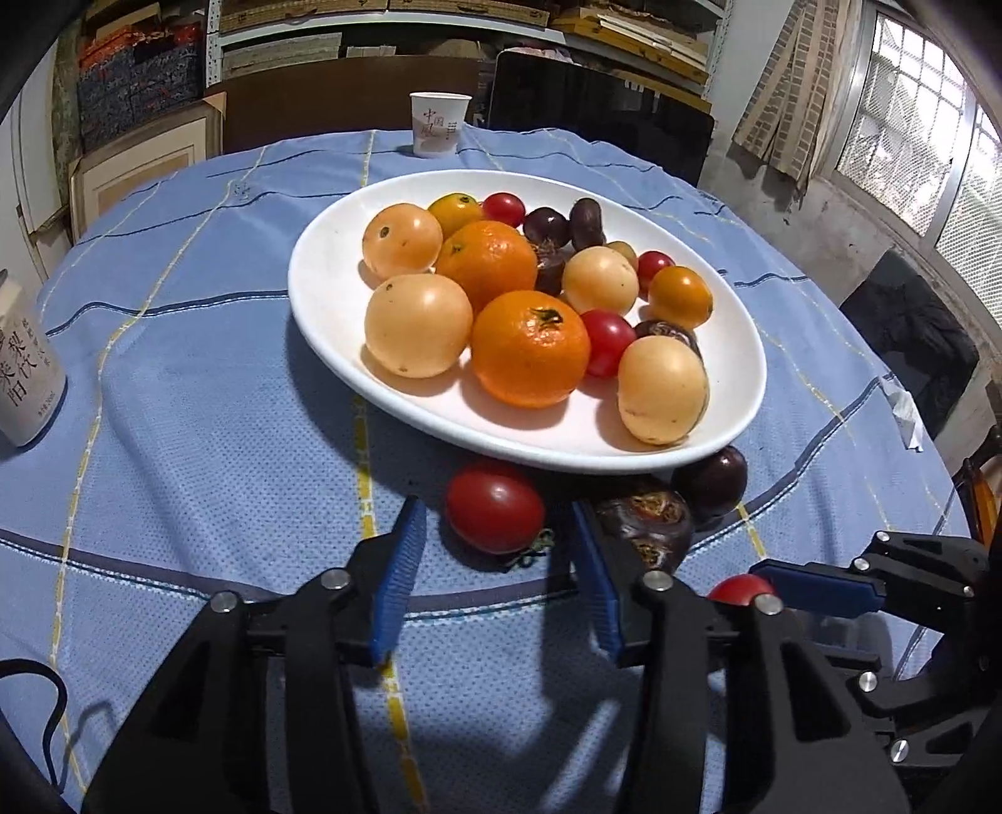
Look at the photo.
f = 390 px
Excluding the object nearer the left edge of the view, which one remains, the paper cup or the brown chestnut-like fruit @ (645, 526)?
the brown chestnut-like fruit
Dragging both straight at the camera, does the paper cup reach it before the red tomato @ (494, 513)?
no
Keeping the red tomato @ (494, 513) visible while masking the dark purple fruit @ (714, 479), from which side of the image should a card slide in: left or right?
right
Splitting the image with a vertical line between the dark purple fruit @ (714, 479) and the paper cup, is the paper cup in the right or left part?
left
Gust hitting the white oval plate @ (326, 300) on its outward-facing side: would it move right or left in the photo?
right
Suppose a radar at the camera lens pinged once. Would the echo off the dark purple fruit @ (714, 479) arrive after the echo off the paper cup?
no
